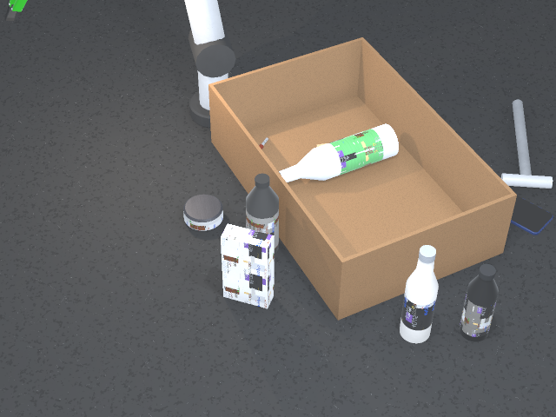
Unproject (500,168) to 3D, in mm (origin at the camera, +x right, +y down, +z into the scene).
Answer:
(511, -93, 2306)

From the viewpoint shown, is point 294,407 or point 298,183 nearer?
point 294,407

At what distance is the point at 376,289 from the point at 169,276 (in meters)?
0.425

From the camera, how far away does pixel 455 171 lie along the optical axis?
85.47 inches

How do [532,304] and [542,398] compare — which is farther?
[532,304]

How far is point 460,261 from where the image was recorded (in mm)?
2063

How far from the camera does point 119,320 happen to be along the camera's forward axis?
1.985 m

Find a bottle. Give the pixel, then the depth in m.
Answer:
(479, 305), 1.876 m

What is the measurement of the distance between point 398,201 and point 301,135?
0.307 metres

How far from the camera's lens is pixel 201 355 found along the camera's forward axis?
1.924 meters

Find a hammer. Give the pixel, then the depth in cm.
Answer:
(524, 155), 229.8 cm

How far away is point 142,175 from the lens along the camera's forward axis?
2280 millimetres

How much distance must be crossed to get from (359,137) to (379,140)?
1.80 inches

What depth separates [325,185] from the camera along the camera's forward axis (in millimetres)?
2257

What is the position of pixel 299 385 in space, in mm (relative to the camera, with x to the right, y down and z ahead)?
(40, 330, 1877)

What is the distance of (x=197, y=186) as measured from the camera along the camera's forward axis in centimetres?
225.7

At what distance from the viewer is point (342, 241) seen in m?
2.136

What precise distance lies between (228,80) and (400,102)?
1.294 feet
